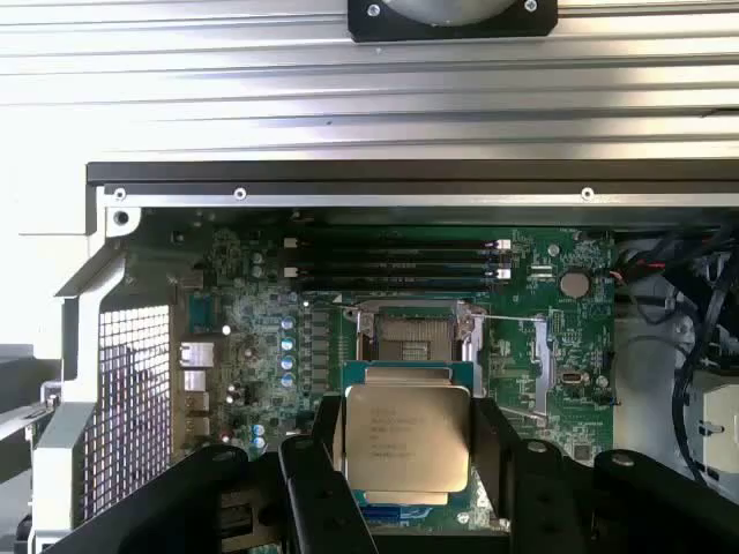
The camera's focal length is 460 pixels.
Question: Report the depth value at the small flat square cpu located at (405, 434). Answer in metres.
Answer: About 0.140m

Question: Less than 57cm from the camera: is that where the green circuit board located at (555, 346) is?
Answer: Yes

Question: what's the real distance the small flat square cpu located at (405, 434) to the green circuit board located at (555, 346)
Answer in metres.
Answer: About 0.221m

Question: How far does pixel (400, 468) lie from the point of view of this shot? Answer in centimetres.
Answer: About 14.0cm

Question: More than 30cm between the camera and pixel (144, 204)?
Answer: No

